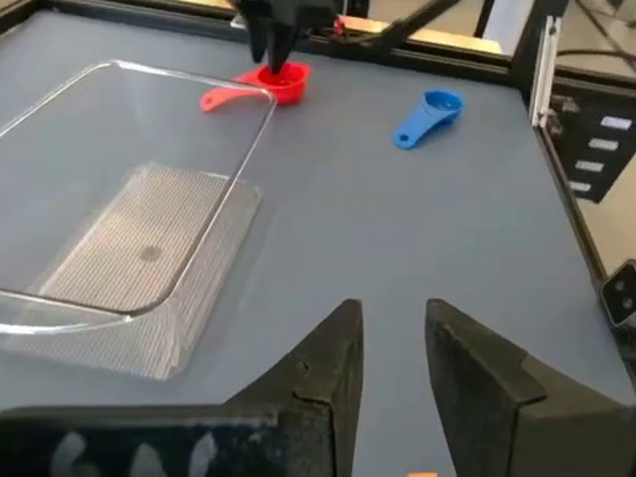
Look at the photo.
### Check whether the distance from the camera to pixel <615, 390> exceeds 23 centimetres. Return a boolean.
True

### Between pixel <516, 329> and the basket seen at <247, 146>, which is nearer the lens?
pixel <516, 329>

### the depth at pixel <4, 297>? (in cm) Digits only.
21

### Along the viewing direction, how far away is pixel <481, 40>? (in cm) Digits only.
76

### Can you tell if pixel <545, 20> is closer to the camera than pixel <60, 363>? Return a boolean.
False

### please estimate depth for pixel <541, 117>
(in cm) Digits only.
58

